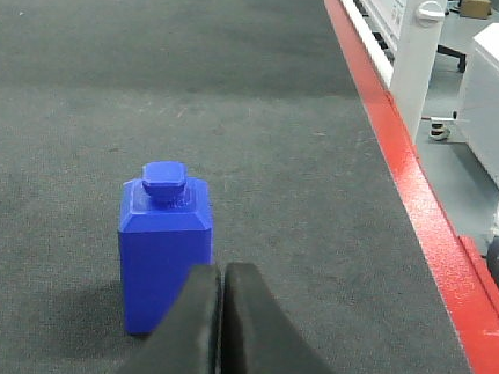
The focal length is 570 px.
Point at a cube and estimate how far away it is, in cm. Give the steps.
Position in the image: (164, 253)
Opposite edges: (119, 247), (212, 247)
Size in the image = 212 − 119 = 93 px
Physical size ≈ 4.5 cm
Distance from the camera = focal length × physical size ÷ size in the image = 570 × 4.5 ÷ 93 = 27.6 cm
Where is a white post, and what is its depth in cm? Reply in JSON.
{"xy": [427, 14], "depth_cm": 56.3}
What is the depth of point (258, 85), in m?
0.63
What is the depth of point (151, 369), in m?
0.08
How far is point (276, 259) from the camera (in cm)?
36.5
